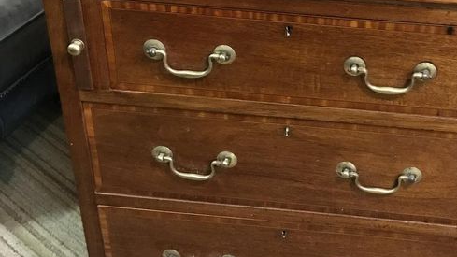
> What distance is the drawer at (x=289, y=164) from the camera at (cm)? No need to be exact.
187cm
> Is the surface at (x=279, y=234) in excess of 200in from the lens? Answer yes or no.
no
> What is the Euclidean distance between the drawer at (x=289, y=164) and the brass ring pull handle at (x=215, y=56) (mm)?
249mm
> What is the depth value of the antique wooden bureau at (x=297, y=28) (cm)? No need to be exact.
171cm
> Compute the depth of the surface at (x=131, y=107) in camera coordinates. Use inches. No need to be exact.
72in
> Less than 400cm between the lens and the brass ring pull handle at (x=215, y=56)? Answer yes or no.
yes
